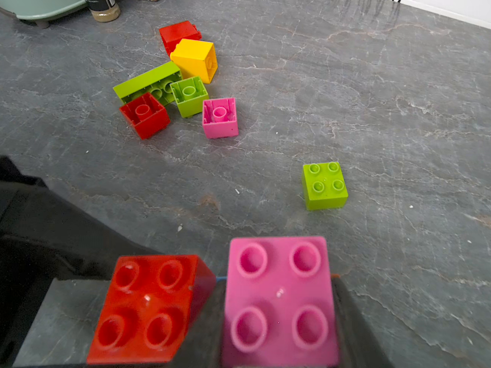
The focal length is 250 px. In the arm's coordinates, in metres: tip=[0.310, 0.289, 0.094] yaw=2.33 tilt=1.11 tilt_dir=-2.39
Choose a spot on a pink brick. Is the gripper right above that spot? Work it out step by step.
Pink brick: at (278, 298)
Where the gripper would land: (279, 292)
Offset right in the picture ≈ 0.000 m
Offset up in the picture ≈ -0.006 m
Picture right, in the arm's axes = (cos(yaw), sin(yaw)) = (cos(2.33), sin(2.33)) = (-0.688, 0.725)
Picture up, in the arm's axes = (-sin(yaw), cos(yaw)) = (-0.725, -0.688)
Move = offset right × picture right + offset up × picture up = 0.000 × (-0.688, 0.725) + (-0.006) × (-0.725, -0.688) = (0.004, 0.004) m
New position = tip + move = (0.310, 0.289) + (0.004, 0.004) = (0.314, 0.293) m
Length of the move = √(0.004² + 0.004²) = 0.006 m
Lined up (within 0.02 m)? 0.006 < 0.02, so yes
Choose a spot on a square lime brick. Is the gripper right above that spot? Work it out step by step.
Square lime brick: at (324, 185)
Where the gripper would land: (279, 292)
Offset right in the picture ≈ 0.038 m
Offset up in the picture ≈ 0.085 m
Picture right, in the arm's axes = (cos(yaw), sin(yaw)) = (cos(2.33), sin(2.33)) = (-0.688, 0.725)
Picture up, in the arm's axes = (-sin(yaw), cos(yaw)) = (-0.725, -0.688)
Move = offset right × picture right + offset up × picture up = 0.038 × (-0.688, 0.725) + 0.085 × (-0.725, -0.688) = (-0.088, -0.031) m
New position = tip + move = (0.310, 0.289) + (-0.088, -0.031) = (0.222, 0.258) m
Length of the move = √((-0.088)² + (-0.031)²) = 0.093 m
Lined up (within 0.02 m)? 0.093 ≥ 0.02, so no
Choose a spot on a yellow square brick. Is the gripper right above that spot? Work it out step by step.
Yellow square brick: at (192, 56)
Where the gripper would land: (279, 292)
Offset right in the picture ≈ -0.096 m
Offset up in the picture ≈ 0.227 m
Picture right, in the arm's axes = (cos(yaw), sin(yaw)) = (cos(2.33), sin(2.33)) = (-0.688, 0.725)
Picture up, in the arm's axes = (-sin(yaw), cos(yaw)) = (-0.725, -0.688)
Move = offset right × picture right + offset up × picture up = -0.096 × (-0.688, 0.725) + 0.227 × (-0.725, -0.688) = (-0.099, -0.226) m
New position = tip + move = (0.310, 0.289) + (-0.099, -0.226) = (0.211, 0.063) m
Length of the move = √((-0.099)² + (-0.226)²) = 0.247 m
Lined up (within 0.02 m)? 0.247 ≥ 0.02, so no
